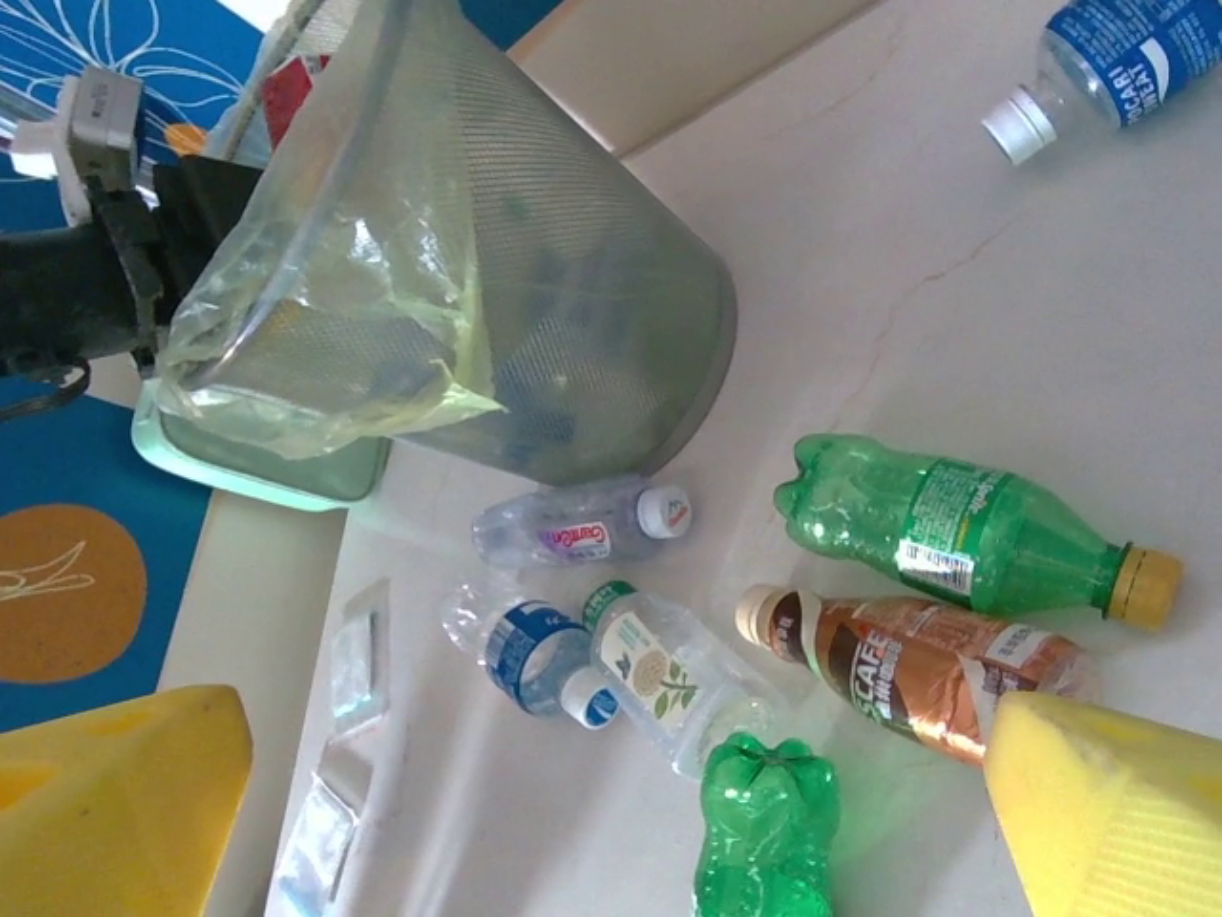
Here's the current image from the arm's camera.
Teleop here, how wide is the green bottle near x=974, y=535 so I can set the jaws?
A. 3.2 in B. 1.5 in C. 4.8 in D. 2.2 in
D
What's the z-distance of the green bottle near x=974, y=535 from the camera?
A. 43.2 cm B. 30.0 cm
B
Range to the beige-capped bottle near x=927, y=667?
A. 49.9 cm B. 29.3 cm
B
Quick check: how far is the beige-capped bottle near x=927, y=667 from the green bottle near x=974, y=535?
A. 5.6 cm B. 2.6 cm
A
